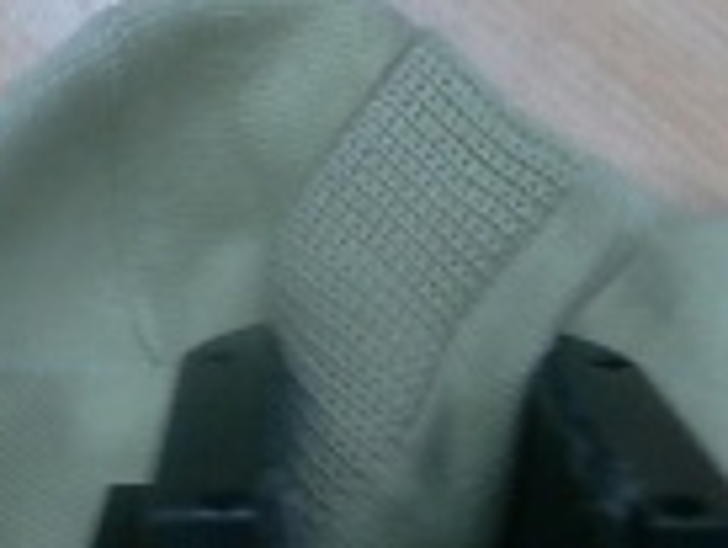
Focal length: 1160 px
Prompt: How long would a straight line from the pale green sock near [71, 274] to point [512, 71] be, in m? Answer in JSON.
Response: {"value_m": 0.06}

Prompt: depth of the pale green sock near [71, 274]
Use m. Answer in JSON.
Response: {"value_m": 0.10}

Prompt: Camera distance of point [502, 369], in m? Answer in JSON.
Response: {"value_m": 0.10}

Prompt: How far away does point [523, 226] sit from the point where this was shot, in m? Answer in JSON.
Response: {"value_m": 0.10}

Prompt: Point [698, 470] from point [523, 226], distance, in m? Answer in JSON.
Response: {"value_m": 0.03}

